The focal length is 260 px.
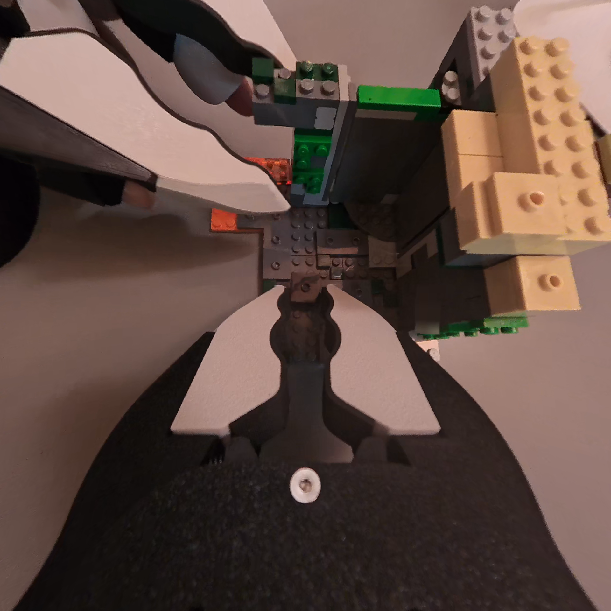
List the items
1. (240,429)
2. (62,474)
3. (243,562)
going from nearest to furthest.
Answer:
(243,562) < (240,429) < (62,474)

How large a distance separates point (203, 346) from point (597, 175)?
0.413 feet

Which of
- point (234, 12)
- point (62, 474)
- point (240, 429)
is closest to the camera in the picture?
point (240, 429)

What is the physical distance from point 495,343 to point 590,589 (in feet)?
0.45

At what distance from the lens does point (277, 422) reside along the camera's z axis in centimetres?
7.4

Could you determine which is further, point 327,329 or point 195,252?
point 195,252

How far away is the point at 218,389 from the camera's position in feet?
0.24

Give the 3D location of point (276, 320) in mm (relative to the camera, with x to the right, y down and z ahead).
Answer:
(-11, 6, 100)

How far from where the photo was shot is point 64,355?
141mm

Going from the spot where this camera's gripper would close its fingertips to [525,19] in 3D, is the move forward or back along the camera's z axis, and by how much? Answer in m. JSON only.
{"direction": "forward", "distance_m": 0.060}

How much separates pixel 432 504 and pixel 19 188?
23.4 cm

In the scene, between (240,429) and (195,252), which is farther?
(195,252)

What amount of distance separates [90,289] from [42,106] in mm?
103

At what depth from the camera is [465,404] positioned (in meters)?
0.07

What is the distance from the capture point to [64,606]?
37 mm

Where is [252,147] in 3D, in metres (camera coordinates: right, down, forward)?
(-0.035, -0.106, 0.172)

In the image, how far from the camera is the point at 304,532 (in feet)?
0.14

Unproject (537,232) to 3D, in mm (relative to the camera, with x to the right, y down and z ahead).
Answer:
(55, -17, 61)

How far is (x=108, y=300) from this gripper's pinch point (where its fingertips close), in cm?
11.4

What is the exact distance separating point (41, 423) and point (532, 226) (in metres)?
0.22

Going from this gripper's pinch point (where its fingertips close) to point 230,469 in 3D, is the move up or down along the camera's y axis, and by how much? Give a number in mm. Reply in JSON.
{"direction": "down", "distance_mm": 42}

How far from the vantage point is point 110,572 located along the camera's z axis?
0.130 ft

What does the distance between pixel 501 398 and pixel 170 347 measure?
198mm

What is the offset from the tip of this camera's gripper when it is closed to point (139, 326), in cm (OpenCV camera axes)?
(-9.5, 2.1, 0.3)

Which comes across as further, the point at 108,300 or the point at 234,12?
the point at 108,300

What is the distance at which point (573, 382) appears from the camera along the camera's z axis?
159 mm

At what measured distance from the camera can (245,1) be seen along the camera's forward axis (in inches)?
3.66
